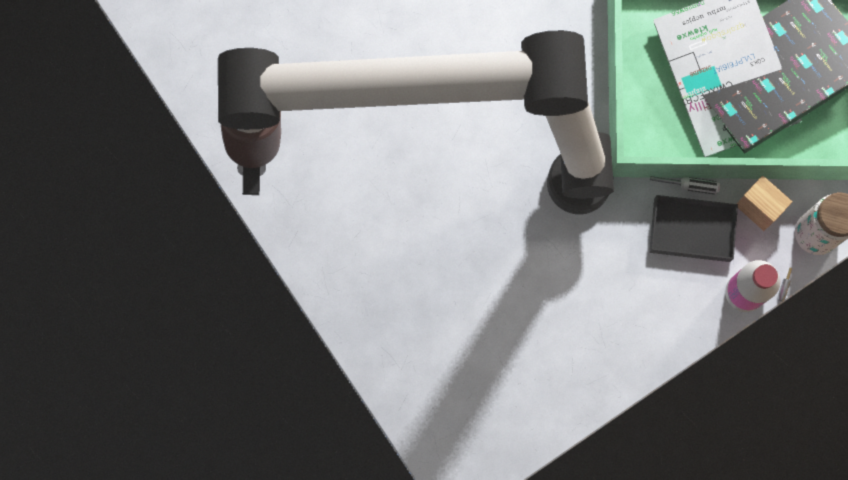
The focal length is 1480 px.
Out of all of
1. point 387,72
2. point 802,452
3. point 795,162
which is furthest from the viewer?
point 802,452

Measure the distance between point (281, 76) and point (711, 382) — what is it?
4.268ft

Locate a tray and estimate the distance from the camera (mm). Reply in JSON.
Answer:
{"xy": [693, 228], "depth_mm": 2028}

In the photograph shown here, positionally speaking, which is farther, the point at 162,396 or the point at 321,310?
the point at 162,396

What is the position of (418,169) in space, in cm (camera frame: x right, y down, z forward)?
(-0.8, -9.8, 204.7)

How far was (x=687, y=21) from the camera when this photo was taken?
6.715ft

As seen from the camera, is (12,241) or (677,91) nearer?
(677,91)

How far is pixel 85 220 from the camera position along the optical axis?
2681 mm

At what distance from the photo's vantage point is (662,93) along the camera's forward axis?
2068 mm

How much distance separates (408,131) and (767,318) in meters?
0.918

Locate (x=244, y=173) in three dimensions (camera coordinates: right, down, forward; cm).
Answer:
(-21.6, -8.0, 177.8)

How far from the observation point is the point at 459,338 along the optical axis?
1998 mm

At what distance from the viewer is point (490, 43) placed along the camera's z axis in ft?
6.842

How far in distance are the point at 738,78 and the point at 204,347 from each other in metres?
1.101

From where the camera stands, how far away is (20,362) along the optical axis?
8.619 feet

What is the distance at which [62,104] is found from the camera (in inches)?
107.34

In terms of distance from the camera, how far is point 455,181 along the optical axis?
2043 mm

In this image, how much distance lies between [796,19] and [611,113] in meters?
0.289

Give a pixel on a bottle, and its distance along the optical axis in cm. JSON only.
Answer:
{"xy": [752, 286], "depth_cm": 191.0}
